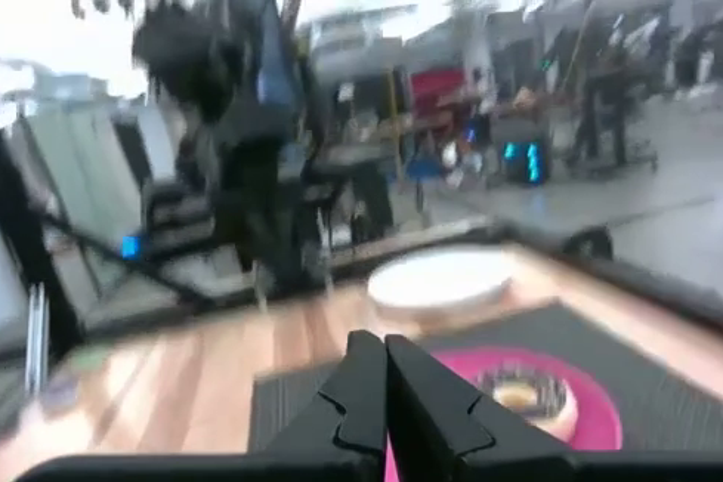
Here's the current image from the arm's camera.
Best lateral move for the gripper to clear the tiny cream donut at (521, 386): left.
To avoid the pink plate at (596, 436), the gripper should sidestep left.
